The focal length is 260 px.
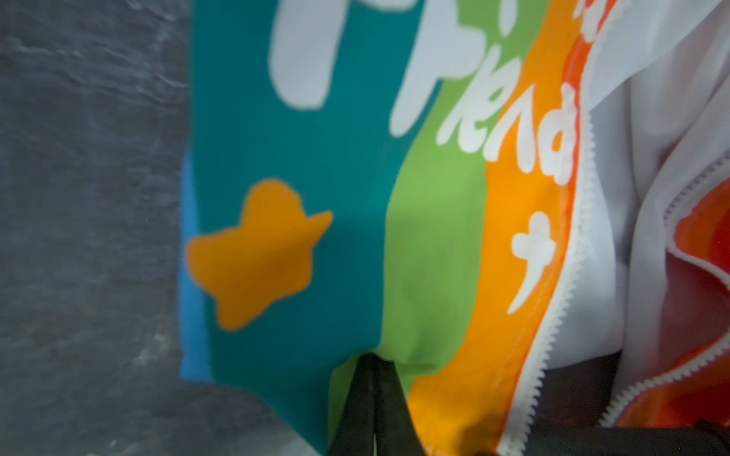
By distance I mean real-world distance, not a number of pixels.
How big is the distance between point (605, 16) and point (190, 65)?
0.146 m

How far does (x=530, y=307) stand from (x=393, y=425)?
0.082m

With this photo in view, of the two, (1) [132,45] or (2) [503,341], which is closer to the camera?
(1) [132,45]

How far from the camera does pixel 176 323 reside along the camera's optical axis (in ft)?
0.253

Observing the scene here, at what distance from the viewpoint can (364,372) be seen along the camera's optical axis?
8.0 centimetres

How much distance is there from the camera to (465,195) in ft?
0.294

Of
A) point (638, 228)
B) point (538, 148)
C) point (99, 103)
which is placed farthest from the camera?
point (638, 228)

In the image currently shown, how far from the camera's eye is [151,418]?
78 mm

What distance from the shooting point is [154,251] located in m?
0.074

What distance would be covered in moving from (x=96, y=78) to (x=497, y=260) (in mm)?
135

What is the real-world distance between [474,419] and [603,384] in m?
0.111

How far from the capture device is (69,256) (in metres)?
0.068

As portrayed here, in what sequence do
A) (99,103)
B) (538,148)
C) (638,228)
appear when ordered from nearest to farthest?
(99,103)
(538,148)
(638,228)

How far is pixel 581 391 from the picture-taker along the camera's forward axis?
14.7 cm

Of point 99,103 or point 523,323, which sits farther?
point 523,323

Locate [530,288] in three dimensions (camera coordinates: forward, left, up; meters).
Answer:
(0.110, -0.069, -0.026)

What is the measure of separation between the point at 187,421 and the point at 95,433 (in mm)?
22

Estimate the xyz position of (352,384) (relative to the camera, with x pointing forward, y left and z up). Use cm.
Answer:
(7.5, 0.5, -4.4)

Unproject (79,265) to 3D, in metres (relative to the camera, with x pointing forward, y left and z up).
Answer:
(0.069, 0.078, -0.010)

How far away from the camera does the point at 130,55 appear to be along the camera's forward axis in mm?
67

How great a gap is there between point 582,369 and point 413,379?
0.116 metres

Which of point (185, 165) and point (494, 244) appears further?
point (494, 244)

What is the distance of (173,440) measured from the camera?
8.0 cm
